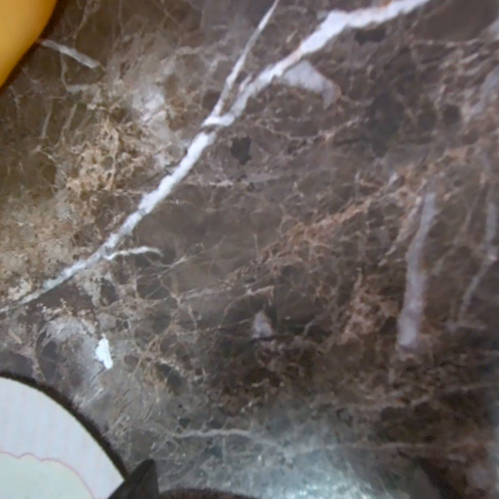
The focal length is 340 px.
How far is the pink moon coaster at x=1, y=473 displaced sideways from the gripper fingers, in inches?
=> left: 5.1
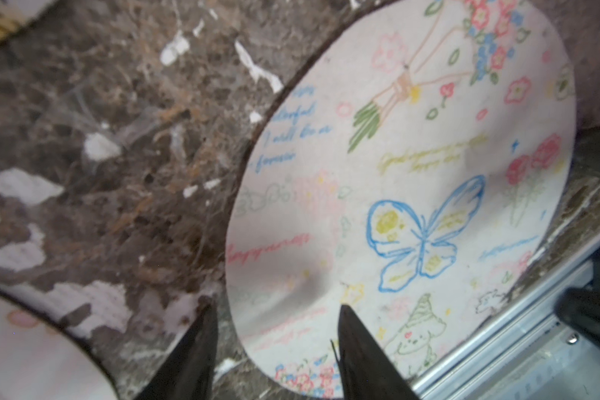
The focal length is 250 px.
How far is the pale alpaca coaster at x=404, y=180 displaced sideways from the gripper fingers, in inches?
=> right: 1.9
